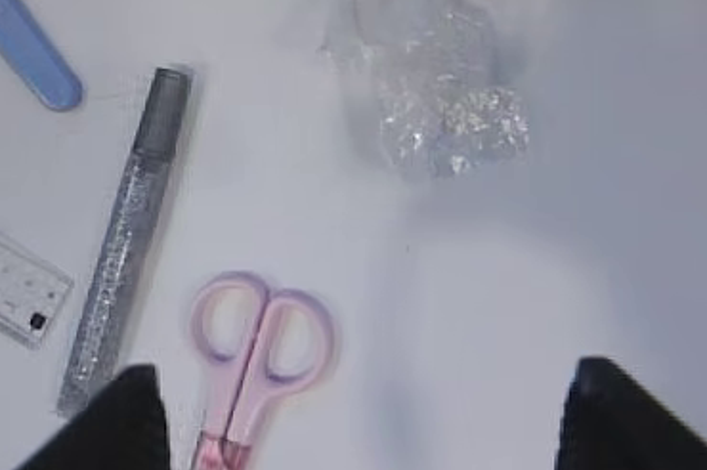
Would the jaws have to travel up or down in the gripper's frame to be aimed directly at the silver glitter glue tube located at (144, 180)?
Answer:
down
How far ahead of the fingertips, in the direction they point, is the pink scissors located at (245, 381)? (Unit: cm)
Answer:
17.1 centimeters
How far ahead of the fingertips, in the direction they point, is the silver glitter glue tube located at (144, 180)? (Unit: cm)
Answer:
21.0 centimeters
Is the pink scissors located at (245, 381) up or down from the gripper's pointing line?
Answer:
down
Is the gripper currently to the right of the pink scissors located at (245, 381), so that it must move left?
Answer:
yes
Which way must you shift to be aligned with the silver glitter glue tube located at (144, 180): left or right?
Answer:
left
